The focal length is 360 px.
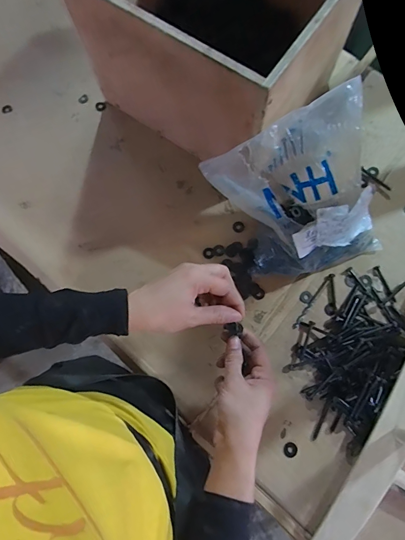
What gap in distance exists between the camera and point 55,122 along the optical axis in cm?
66.1

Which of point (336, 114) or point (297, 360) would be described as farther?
point (297, 360)

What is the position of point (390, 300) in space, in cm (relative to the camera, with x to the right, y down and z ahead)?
(29.4, 4.8, 55.9)

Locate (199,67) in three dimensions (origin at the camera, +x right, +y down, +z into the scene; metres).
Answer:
(-0.004, -0.244, 0.431)

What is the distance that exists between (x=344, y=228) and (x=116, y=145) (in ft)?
1.361

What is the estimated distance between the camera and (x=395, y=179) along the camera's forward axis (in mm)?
606

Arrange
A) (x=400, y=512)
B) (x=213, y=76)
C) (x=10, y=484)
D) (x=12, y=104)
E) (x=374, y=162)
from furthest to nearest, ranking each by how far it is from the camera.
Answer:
(x=12, y=104), (x=374, y=162), (x=400, y=512), (x=213, y=76), (x=10, y=484)

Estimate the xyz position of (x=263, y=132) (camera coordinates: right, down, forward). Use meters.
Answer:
(0.077, -0.174, 0.452)

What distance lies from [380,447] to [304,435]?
0.098 meters

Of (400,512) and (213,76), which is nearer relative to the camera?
(213,76)

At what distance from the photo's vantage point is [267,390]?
39.5 centimetres

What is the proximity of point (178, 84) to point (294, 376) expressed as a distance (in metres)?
0.454

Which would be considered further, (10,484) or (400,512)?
(400,512)

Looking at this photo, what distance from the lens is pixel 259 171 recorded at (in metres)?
0.490

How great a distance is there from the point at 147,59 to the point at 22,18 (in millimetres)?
409

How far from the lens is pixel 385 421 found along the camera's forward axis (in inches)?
19.17

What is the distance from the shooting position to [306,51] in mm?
409

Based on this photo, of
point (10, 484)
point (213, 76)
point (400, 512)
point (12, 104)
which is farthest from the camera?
point (12, 104)

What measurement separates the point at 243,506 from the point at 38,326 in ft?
0.851

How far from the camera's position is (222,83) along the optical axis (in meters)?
0.426

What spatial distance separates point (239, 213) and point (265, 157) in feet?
0.464

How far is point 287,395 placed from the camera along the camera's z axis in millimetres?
531

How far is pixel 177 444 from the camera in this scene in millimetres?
407
